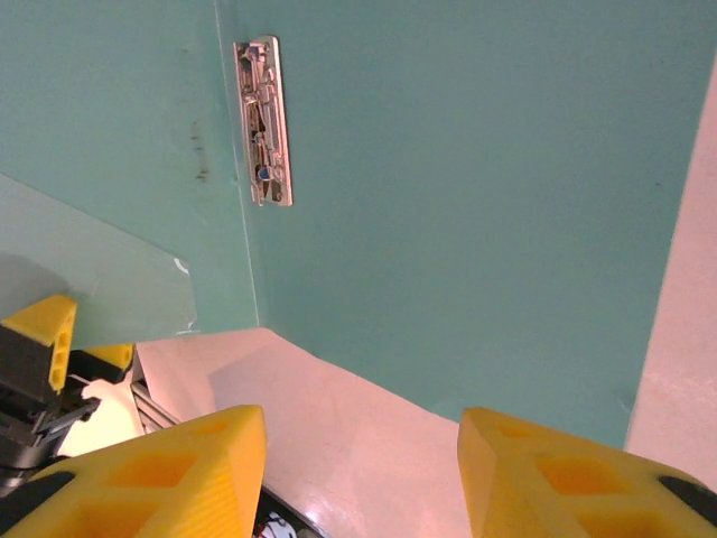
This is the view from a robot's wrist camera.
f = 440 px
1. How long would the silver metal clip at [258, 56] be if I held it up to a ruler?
9.7cm
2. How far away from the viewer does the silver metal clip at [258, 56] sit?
25.8cm
